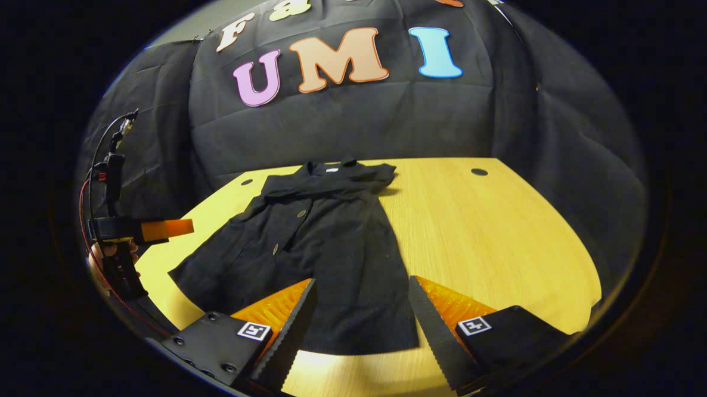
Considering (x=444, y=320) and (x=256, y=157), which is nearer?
(x=444, y=320)

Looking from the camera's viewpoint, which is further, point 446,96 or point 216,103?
point 216,103

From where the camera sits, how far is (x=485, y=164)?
541 millimetres

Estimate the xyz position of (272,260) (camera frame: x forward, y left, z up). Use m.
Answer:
(0.253, 0.117, -0.099)

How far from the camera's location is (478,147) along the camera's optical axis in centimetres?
61.7

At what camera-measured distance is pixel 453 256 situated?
9.26 inches

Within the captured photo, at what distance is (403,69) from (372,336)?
0.802 m

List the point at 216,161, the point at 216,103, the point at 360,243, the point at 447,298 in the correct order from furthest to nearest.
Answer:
the point at 216,161, the point at 216,103, the point at 360,243, the point at 447,298

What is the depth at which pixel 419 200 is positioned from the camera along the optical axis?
1.264ft

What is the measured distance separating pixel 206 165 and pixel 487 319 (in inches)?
50.58

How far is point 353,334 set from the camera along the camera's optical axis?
15.4 cm

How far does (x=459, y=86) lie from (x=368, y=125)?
38.8 cm

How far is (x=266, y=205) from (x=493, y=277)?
45.0 centimetres

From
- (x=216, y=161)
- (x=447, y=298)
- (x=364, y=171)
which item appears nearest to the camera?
(x=447, y=298)

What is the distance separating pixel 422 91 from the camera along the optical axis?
0.570 meters

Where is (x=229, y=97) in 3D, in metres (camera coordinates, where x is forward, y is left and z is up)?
(0.698, 0.605, 0.577)

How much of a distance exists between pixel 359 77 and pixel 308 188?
0.520 m

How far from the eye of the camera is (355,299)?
0.198 meters

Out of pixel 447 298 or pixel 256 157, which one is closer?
pixel 447 298

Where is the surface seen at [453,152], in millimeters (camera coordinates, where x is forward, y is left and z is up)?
(652, -371, 204)

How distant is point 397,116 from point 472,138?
0.961 ft

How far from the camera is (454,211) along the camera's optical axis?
33.0cm

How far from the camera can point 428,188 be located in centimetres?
43.1
